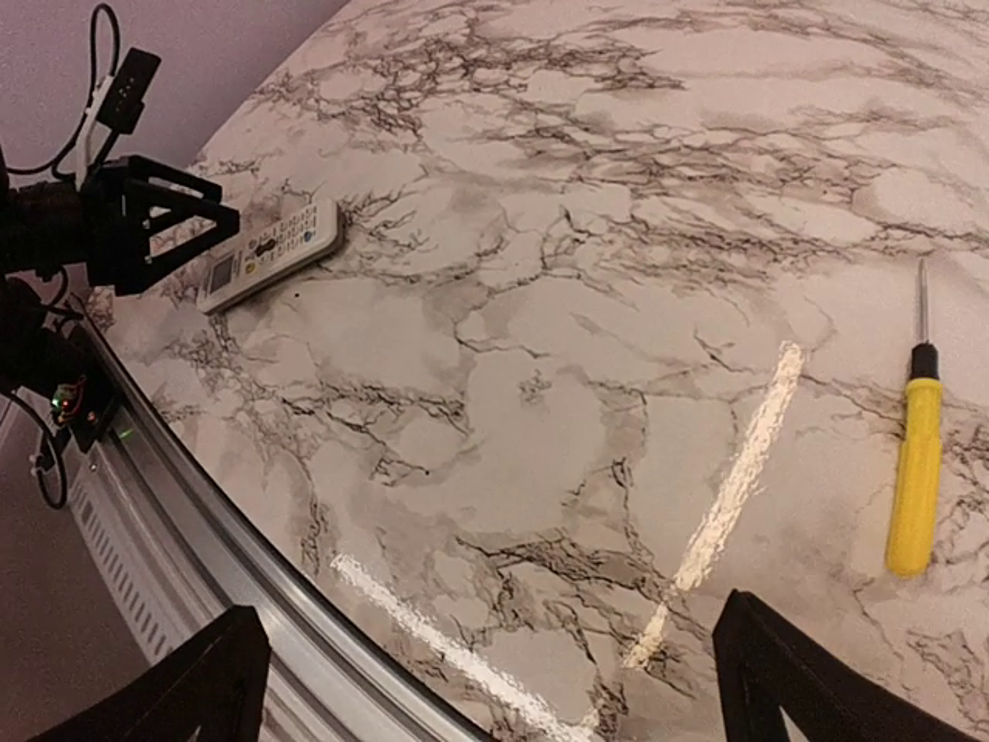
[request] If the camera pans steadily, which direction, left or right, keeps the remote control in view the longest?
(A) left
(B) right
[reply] A
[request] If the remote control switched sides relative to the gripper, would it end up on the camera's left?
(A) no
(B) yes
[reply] A
